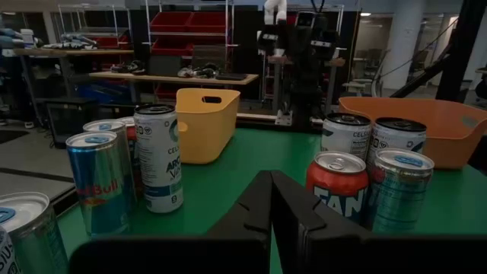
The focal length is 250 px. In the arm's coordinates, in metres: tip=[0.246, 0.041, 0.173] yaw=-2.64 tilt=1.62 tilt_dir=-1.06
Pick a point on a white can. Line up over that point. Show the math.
White can: pixel (160, 160)
Where the gripper would land: below the picture
Gap right in the picture ≈ -0.123 m
Gap up in the picture ≈ 0.214 m
Picture right, in the arm's axes = (cos(yaw), sin(yaw)) = (cos(-2.64), sin(-2.64)) = (-0.877, -0.481)
Picture up, in the arm's axes = (-sin(yaw), cos(yaw)) = (0.481, -0.877)
Move = gap right × picture right + gap up × picture up = -0.123 × (-0.877, -0.481) + 0.214 × (0.481, -0.877) = (0.211, -0.129) m
Goal = tip + move = (0.246, 0.041) + (0.211, -0.129) = (0.457, -0.088) m
Distance to move = √(0.211² + (-0.129)²) = 0.247 m
Lined up to begin with (within 0.02 m)? 0.247 ≥ 0.02, so no
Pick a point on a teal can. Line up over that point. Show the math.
Teal can: pixel (396, 199)
Where the gripper would land: below the picture
Gap right in the picture ≈ 0.143 m
Gap up in the picture ≈ 0.117 m
Picture right, in the arm's axes = (cos(yaw), sin(yaw)) = (cos(-2.64), sin(-2.64)) = (-0.877, -0.481)
Picture up, in the arm's axes = (-sin(yaw), cos(yaw)) = (0.481, -0.877)
Move = gap right × picture right + gap up × picture up = 0.143 × (-0.877, -0.481) + 0.117 × (0.481, -0.877) = (-0.069, -0.171) m
Goal = tip + move = (0.246, 0.041) + (-0.069, -0.171) = (0.177, -0.130) m
Distance to move = √((-0.069)² + (-0.171)²) = 0.184 m
Lined up to begin with (within 0.02 m)? 0.184 ≥ 0.02, so no
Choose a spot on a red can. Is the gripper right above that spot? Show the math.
Red can: pixel (335, 191)
Where the gripper would land: below the picture
Gap right in the picture ≈ 0.084 m
Gap up in the picture ≈ 0.126 m
Picture right, in the arm's axes = (cos(yaw), sin(yaw)) = (cos(-2.64), sin(-2.64)) = (-0.877, -0.481)
Picture up, in the arm's axes = (-sin(yaw), cos(yaw)) = (0.481, -0.877)
Move = gap right × picture right + gap up × picture up = 0.084 × (-0.877, -0.481) + 0.126 × (0.481, -0.877) = (-0.013, -0.151) m
Goal = tip + move = (0.246, 0.041) + (-0.013, -0.151) = (0.233, -0.110) m
Distance to move = √((-0.013)² + (-0.151)²) = 0.152 m
Lined up (within 0.02 m)? 0.152 ≥ 0.02, so no
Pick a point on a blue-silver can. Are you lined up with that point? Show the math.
Blue-silver can: pixel (100, 186)
Where the gripper would land: below the picture
Gap right in the picture ≈ -0.175 m
Gap up in the picture ≈ 0.154 m
Picture right, in the arm's axes = (cos(yaw), sin(yaw)) = (cos(-2.64), sin(-2.64)) = (-0.877, -0.481)
Picture up, in the arm's axes = (-sin(yaw), cos(yaw)) = (0.481, -0.877)
Move = gap right × picture right + gap up × picture up = -0.175 × (-0.877, -0.481) + 0.154 × (0.481, -0.877) = (0.228, -0.051) m
Goal = tip + move = (0.246, 0.041) + (0.228, -0.051) = (0.474, -0.010) m
Distance to move = √(0.228² + (-0.051)²) = 0.234 m
Lined up (within 0.02 m)? 0.234 ≥ 0.02, so no
